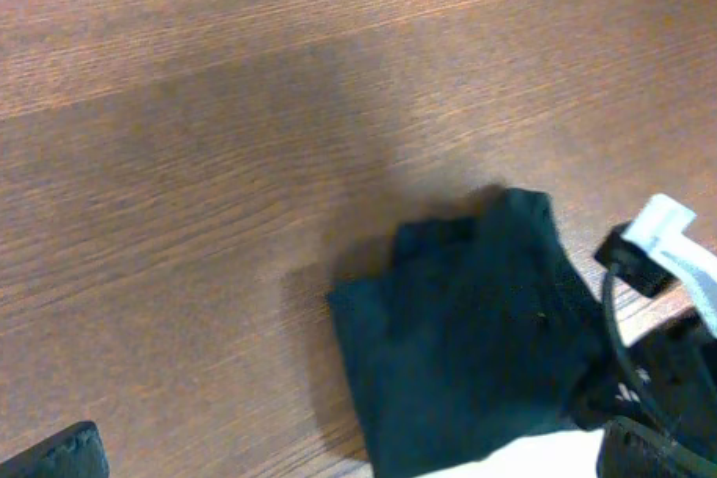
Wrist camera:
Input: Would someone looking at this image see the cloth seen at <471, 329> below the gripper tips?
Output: no
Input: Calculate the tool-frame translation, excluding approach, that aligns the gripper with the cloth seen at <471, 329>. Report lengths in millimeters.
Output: 78 to the right, 116 down
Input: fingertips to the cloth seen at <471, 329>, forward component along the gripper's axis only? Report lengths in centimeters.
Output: 21.9
